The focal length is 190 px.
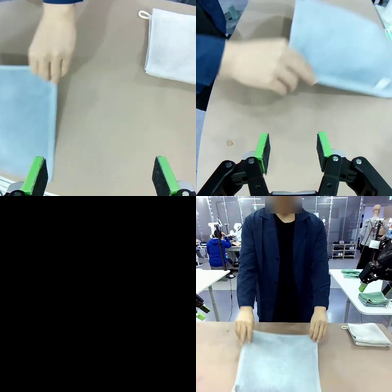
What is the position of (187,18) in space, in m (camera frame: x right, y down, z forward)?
(0.232, -0.210, 0.430)

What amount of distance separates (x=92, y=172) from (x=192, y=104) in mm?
321

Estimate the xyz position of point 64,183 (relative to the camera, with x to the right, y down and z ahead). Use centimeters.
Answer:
(-9.9, 24.6, 51.0)

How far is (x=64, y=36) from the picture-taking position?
34.8 centimetres

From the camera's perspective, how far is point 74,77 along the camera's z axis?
1.650 feet

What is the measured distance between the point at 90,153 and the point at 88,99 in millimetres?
142

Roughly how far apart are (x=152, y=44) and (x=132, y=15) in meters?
0.100

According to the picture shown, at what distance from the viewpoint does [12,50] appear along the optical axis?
541mm

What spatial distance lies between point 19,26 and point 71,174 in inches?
18.72

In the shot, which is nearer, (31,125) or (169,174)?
(169,174)

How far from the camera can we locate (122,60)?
0.480 meters

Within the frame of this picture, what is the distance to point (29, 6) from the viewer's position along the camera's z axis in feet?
1.746

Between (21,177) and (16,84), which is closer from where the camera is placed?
(16,84)

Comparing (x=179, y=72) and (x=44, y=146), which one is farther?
(x=44, y=146)

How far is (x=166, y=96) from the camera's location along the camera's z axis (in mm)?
459

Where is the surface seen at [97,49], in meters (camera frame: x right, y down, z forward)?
(-0.002, -0.128, 0.492)

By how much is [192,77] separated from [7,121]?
19.59 inches

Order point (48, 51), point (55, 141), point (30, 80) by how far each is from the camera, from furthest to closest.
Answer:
point (55, 141)
point (30, 80)
point (48, 51)

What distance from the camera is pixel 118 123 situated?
481mm

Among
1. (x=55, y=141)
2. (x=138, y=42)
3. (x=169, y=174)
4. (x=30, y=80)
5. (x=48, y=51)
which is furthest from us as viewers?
(x=55, y=141)

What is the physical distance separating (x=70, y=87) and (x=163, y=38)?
271 mm

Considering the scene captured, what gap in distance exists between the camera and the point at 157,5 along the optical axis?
1.525ft

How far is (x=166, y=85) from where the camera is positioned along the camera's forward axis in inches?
18.09
